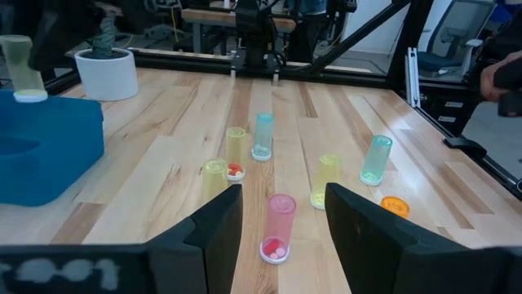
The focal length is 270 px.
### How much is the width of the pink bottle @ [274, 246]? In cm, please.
2.0 cm

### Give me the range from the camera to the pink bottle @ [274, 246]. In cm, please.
22.8 cm

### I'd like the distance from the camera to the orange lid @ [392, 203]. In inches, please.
8.7 in

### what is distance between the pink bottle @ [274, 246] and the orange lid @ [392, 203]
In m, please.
0.106 m

